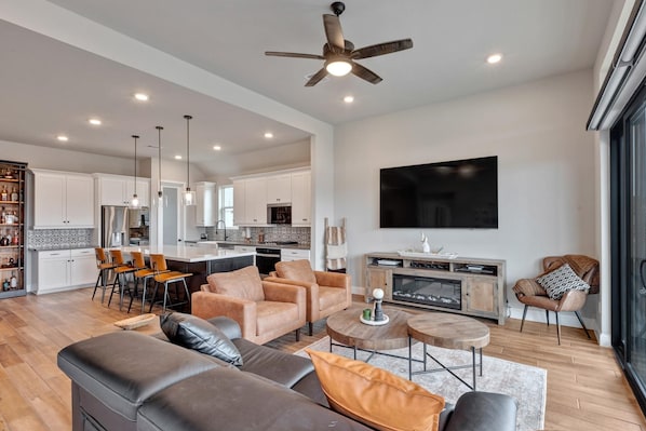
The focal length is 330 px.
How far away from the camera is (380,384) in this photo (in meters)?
1.02

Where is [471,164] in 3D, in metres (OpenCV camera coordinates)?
(2.15, -0.74, 4.69)

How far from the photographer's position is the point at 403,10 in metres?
2.85

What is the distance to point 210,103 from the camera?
14.2ft

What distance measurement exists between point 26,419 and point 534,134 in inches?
227

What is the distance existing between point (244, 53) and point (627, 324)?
15.3 feet

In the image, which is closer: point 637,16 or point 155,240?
point 637,16

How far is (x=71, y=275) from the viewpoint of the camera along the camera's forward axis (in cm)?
653

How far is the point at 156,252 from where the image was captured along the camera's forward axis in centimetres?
539

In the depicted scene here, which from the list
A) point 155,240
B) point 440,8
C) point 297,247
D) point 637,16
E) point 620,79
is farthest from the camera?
point 155,240

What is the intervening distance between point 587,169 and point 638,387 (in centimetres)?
252

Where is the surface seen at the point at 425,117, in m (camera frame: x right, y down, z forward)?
(1.63, -1.57, 5.17)

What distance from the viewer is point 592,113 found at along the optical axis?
3036mm

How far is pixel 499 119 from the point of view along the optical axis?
14.8 feet

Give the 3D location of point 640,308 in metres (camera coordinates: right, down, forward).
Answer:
(2.59, 0.76, 2.63)

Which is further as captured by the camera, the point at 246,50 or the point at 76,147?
the point at 76,147

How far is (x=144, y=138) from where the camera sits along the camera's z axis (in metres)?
6.24

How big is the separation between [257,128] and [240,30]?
239 cm

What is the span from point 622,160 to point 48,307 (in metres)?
7.81

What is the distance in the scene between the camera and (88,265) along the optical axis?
678 centimetres

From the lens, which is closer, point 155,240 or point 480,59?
point 480,59

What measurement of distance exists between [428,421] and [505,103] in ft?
15.4

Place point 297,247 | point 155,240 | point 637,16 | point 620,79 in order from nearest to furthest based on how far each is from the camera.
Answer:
point 637,16 < point 620,79 < point 297,247 < point 155,240
